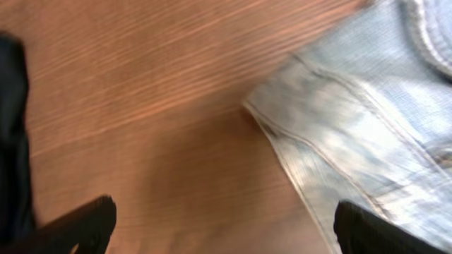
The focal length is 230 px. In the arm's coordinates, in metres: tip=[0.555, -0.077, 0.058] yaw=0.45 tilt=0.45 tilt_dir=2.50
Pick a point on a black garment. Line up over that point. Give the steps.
Black garment: pixel (16, 214)
Going straight down, the gripper lands at: (245, 172)
Offset right in the image: about -0.188 m
Offset up in the image: about -0.045 m
Image right, in the arm's axes = (cos(yaw), sin(yaw)) = (cos(0.45), sin(0.45)) = (0.900, 0.435)
Image up, in the arm's axes = (-sin(yaw), cos(yaw)) = (-0.435, 0.900)
Move = offset right * image right + offset up * image up = -0.188 * (0.900, 0.435) + (-0.045) * (-0.435, 0.900) = (-0.150, -0.122) m
Target = tip + move = (0.555, -0.077) + (-0.150, -0.122) = (0.405, -0.199) m
Length of the move = sqrt((-0.150)^2 + (-0.122)^2) = 0.193 m
Already lined up (within 0.02 m)? 0.193 >= 0.02, so no
